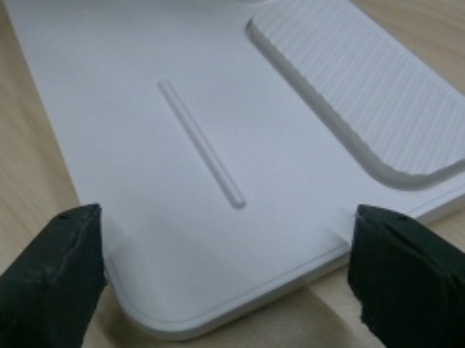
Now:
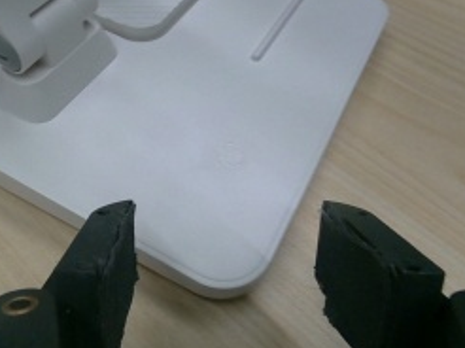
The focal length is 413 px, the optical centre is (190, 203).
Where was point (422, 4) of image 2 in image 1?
out of view
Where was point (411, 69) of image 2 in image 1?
out of view
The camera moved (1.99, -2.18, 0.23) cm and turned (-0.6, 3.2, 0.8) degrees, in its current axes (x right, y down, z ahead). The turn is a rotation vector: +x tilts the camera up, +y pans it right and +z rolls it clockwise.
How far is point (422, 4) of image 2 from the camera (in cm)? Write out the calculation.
Same point in image 1: out of view, so can't triangulate
Estimated depth ≈ 21.1 cm
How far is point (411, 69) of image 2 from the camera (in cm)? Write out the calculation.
Same point in image 1: out of view, so can't triangulate
Estimated depth ≈ 18.4 cm
